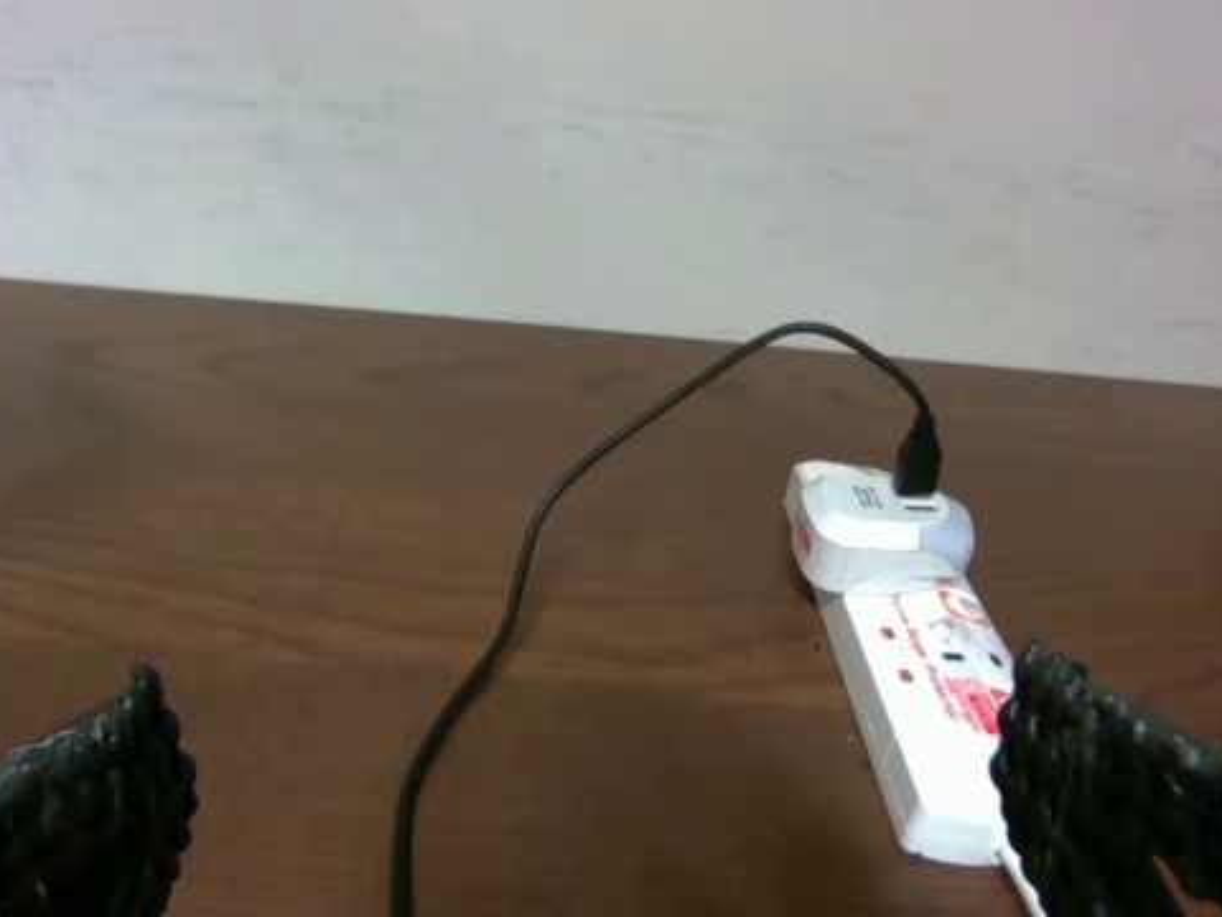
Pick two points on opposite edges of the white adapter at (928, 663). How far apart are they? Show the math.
Physical size ≈ 15.1 cm
Endpoints: (858, 470), (999, 858)
Size in pixels = √((999 − 858)² + (858 − 470)²) = 413 px
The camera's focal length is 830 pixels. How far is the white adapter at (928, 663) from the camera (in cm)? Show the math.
Depth = focal length × physical size ÷ size in pixels = 830 × 15.1 ÷ 413 = 30.3 cm
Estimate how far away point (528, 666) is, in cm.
32.3
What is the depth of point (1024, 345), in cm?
61.2
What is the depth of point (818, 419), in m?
0.516
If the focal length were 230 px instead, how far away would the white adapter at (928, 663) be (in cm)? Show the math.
Depth = focal length × physical size ÷ size in pixels = 230 × 15.1 ÷ 413 = 8.4 cm
